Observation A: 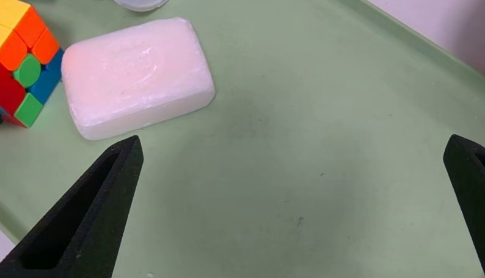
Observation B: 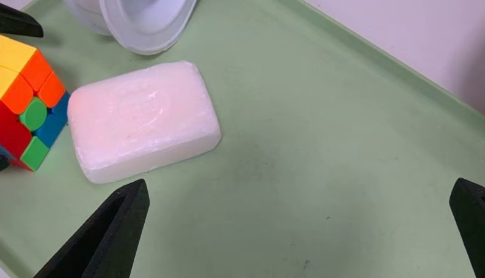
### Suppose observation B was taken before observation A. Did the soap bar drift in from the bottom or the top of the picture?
the bottom

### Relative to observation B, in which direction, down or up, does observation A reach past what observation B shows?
down

